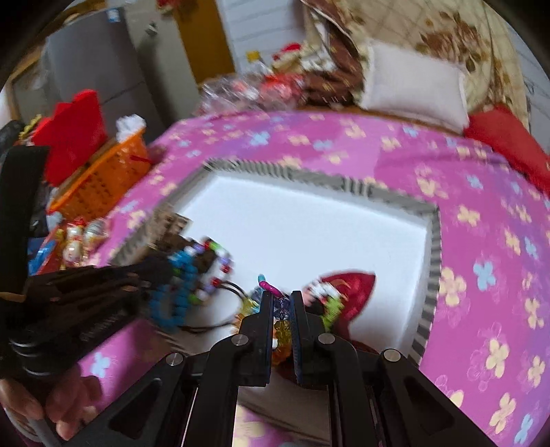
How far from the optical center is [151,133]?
102.6 cm

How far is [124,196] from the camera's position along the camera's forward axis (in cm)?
41.4

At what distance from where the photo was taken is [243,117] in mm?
592

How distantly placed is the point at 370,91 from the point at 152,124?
1.218 m

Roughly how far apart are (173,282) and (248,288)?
0.240 feet

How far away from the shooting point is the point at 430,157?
0.269 meters

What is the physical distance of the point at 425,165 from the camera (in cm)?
27.1

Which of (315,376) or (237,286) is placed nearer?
(315,376)

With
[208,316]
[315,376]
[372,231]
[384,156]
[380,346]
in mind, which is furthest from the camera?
[384,156]

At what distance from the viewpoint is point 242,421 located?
0.394 feet

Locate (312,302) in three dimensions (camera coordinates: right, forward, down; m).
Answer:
(0.026, 0.150, 0.042)

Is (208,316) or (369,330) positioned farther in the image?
(208,316)

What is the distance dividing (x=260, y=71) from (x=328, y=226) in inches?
33.07

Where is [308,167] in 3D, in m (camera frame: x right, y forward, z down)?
(0.048, 0.295, -0.113)

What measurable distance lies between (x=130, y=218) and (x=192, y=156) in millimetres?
216

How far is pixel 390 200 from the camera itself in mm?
201

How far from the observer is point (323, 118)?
0.460 m

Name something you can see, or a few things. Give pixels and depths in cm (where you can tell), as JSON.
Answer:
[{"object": "colourful crystal bead bracelet", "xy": [282, 333]}, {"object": "red Santa ornament", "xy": [350, 289], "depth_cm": 15.6}]
